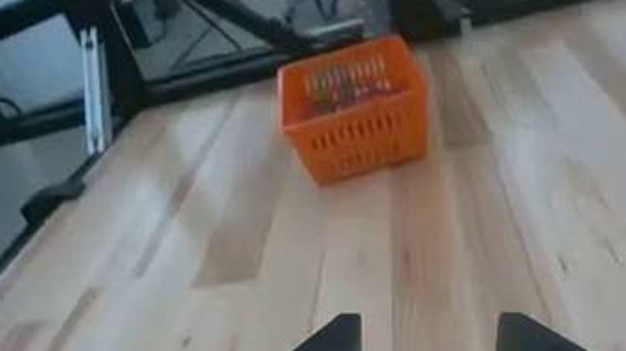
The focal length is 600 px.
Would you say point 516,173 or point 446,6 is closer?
point 516,173

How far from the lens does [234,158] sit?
22.07 inches

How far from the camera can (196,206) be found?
0.500 metres

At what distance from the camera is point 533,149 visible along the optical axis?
0.417 m

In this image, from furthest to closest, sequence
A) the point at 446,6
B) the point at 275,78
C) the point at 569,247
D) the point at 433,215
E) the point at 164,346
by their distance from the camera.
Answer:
1. the point at 275,78
2. the point at 446,6
3. the point at 433,215
4. the point at 164,346
5. the point at 569,247

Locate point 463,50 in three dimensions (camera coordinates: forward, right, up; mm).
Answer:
(641, 162, 134)

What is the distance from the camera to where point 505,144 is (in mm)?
434

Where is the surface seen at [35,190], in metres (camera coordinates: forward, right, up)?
(0.654, -0.287, -0.017)

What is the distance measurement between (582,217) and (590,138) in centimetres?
9.8

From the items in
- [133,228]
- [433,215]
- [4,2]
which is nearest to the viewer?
[433,215]

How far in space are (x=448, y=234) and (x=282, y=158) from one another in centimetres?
20.8

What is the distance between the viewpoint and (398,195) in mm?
417

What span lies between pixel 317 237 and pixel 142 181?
0.246m

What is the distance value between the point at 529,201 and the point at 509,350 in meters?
0.290

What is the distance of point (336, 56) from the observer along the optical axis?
1.813ft

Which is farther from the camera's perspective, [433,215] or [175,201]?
[175,201]

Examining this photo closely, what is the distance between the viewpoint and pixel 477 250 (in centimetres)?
33.6

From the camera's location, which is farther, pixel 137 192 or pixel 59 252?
pixel 137 192

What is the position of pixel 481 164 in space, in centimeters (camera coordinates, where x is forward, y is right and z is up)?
(42.0, 12.1, 0.8)

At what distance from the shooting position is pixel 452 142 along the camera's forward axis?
462 mm

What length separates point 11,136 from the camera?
0.828m

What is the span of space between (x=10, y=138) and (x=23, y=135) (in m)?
0.019

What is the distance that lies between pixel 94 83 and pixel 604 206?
22.81 inches
